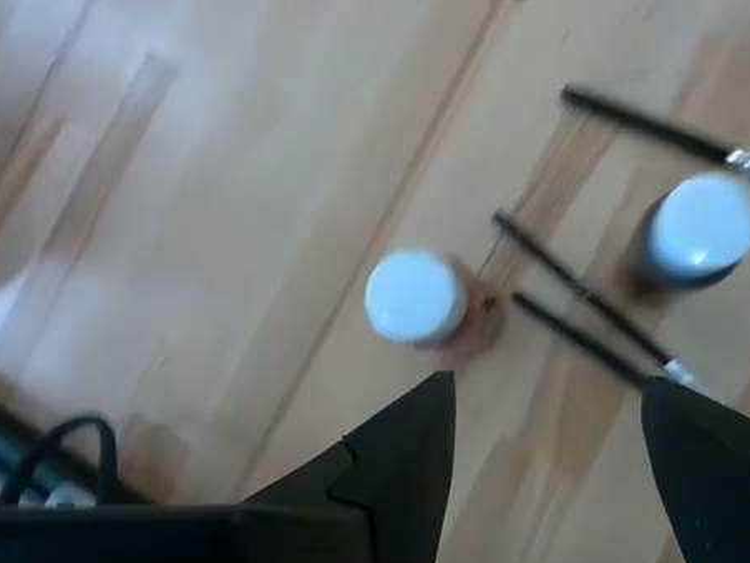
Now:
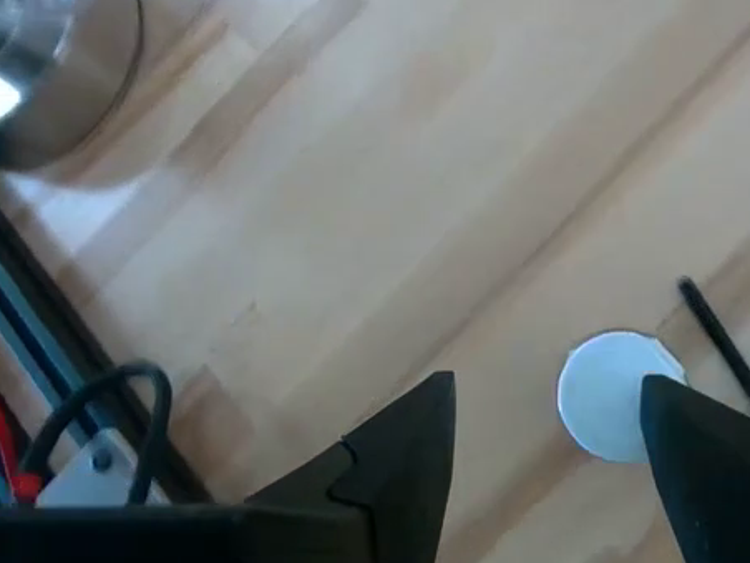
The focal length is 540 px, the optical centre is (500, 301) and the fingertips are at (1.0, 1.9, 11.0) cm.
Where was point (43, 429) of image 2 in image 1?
[1, 501]
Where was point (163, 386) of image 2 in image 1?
[103, 429]
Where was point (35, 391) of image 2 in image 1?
out of view
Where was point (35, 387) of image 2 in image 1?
out of view
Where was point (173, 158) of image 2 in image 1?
[47, 248]
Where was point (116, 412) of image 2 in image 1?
[64, 471]
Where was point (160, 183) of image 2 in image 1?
[41, 273]
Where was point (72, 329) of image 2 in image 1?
[3, 420]
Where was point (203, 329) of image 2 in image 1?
[121, 381]
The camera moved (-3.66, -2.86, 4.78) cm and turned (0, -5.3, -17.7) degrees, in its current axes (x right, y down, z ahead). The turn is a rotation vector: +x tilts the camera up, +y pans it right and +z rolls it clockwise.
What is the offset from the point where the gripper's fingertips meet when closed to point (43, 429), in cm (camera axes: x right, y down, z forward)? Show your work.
Same point in image 1: (1, 501)
Lens distortion: small
With the camera's turn undone = (1, 501) rotated by (0, 5.3, 17.7) degrees = (53, 344)
Parallax in y = 344 - 429 = -85 px
Pixels from centre = 344 - 301 = 43 px
Depth = (focal length * move down - pixels from centre * move ahead) / parallax = (540 * (-2.86) - 43 * 4.78) / (-85) = (-1544.4 - 205.54) / (-85) = -1749.94 / (-85) = 20.6 cm
Right of the camera ~ -17.7 cm
Down from the camera ~ 4.9 cm
Offset = (right, down, depth) - fingertips = (-17.7, 4.9, 20.6) - (1.0, 1.9, 11.0) = (-18.7, 3.0, 9.6) cm
Would the fingertips close on that exact spot? no
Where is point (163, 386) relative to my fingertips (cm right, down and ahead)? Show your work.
Same point in image 1: (103, 429)
Lens distortion: small
With the camera's turn undone = (103, 429) rotated by (0, 5.3, 17.7) degrees = (156, 310)
Parallax in y = 310 - 386 = -76 px
Pixels from centre = 310 - 301 = 9 px
Depth = (focal length * move down - pixels from centre * move ahead) / parallax = (540 * (-2.86) - 9 * 4.78) / (-76) = (-1544.4 - 43.02) / (-76) = -1587.42 / (-76) = 20.9 cm
Right of the camera ~ -13.3 cm
Down from the camera ~ 3.3 cm
Offset = (right, down, depth) - fingertips = (-13.3, 3.3, 20.9) - (1.0, 1.9, 11.0) = (-14.3, 1.4, 9.9) cm
Would the fingertips close on that exact spot? no
